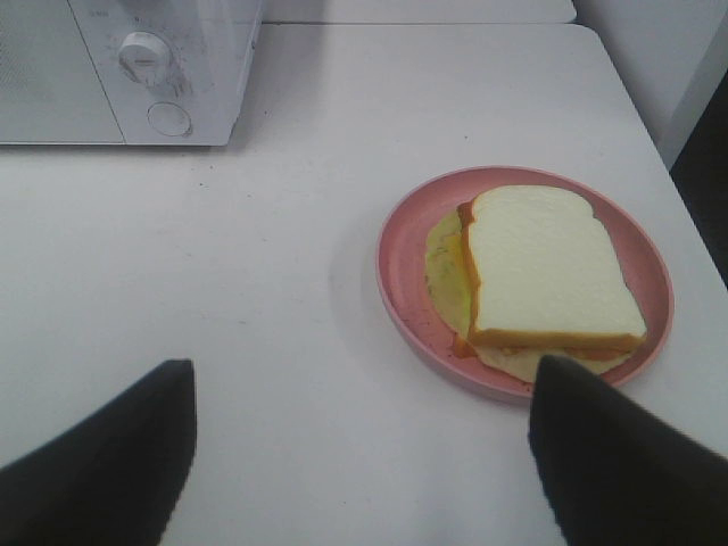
Can you tell how far point (x=502, y=526) is from the camera, in inches? Number only.
=> 12.8
Can you tell how far the sandwich at (x=546, y=267) is from the camera, in inches? Number only.
=> 15.2
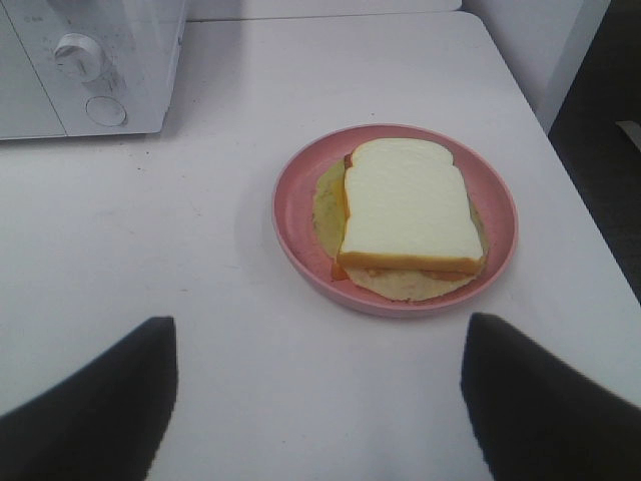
Can you tell how far the sandwich at (x=407, y=204) is from the camera, in inches? Number only.
=> 15.8
Can you tell how far the pink plate at (x=295, y=215) is from the camera, in inches? Number only.
=> 17.6
